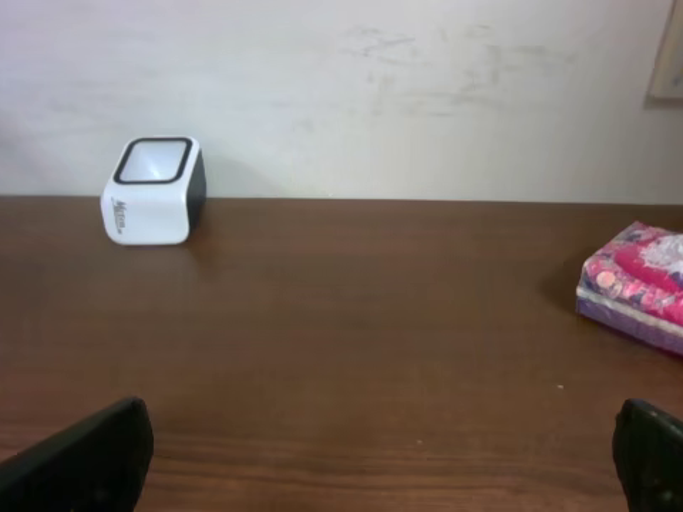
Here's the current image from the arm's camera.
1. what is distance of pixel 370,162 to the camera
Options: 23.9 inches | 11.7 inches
23.9 inches
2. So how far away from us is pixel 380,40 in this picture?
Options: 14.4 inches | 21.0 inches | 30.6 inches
21.0 inches
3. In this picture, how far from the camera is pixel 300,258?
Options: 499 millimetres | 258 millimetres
499 millimetres
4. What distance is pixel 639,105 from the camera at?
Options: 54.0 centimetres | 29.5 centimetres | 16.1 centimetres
54.0 centimetres
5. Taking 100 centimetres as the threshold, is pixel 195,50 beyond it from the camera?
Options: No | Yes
No
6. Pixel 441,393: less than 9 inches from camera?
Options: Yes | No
No
